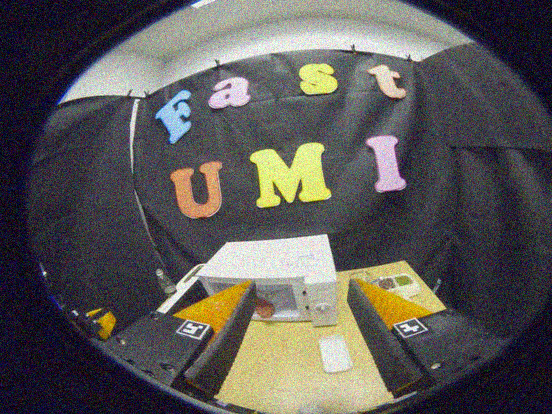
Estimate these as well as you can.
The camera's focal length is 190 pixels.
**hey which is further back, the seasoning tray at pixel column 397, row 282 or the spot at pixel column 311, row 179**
the spot at pixel column 311, row 179

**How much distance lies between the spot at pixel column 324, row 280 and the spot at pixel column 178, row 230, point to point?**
roughly 885 mm

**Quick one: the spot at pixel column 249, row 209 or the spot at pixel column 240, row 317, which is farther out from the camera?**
the spot at pixel column 249, row 209

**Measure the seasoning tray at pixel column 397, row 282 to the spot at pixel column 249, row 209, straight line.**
roughly 773 mm

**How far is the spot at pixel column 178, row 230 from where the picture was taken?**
roughly 962 mm

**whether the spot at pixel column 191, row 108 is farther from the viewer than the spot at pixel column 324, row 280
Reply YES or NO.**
YES

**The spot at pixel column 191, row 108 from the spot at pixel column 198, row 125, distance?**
roughly 146 mm

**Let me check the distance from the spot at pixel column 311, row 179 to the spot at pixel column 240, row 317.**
roughly 810 mm

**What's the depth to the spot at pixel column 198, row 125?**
roughly 829 mm

